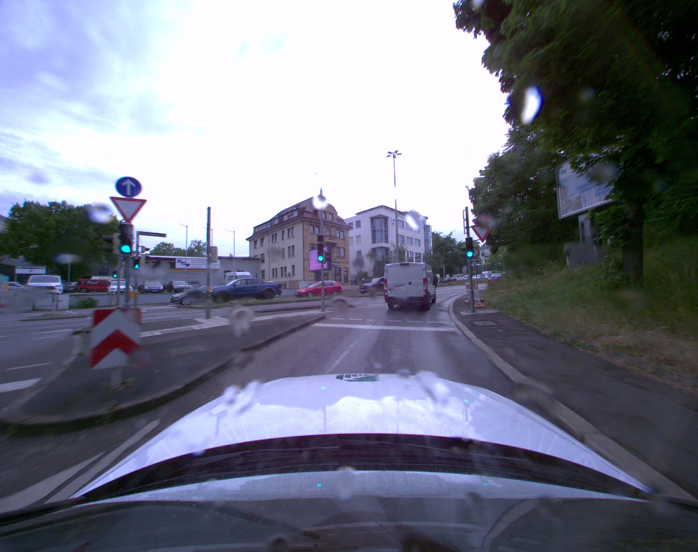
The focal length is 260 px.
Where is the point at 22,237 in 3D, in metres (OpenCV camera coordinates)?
(-56.22, -6.14, 44.29)

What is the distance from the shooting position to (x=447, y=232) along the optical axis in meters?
76.3

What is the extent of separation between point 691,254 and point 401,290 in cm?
814

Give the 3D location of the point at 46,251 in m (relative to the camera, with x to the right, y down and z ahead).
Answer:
(-53.59, -3.87, 45.59)

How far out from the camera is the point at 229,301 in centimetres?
1751

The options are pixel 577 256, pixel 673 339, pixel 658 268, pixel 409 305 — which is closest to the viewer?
pixel 673 339

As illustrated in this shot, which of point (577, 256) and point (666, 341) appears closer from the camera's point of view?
point (666, 341)

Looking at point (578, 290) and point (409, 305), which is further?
point (409, 305)

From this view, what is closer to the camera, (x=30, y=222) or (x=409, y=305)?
(x=409, y=305)

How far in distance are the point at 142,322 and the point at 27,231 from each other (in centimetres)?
6551

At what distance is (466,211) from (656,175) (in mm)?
5734

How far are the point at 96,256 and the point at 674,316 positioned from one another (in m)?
79.3

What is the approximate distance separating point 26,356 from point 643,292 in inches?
486

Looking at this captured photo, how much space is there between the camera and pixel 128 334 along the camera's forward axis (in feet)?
11.5

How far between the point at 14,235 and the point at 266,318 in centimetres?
6305

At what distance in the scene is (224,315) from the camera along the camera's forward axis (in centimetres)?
1067

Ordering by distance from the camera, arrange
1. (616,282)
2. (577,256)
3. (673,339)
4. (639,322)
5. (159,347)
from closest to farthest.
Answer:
(159,347) < (673,339) < (639,322) < (616,282) < (577,256)

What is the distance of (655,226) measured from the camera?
7935 mm

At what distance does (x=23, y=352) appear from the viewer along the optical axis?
564 centimetres

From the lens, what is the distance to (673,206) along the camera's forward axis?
788 centimetres

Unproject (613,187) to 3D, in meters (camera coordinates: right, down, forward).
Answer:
(5.88, -1.94, 5.91)

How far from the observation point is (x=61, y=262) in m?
46.6

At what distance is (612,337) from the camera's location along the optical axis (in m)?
4.61
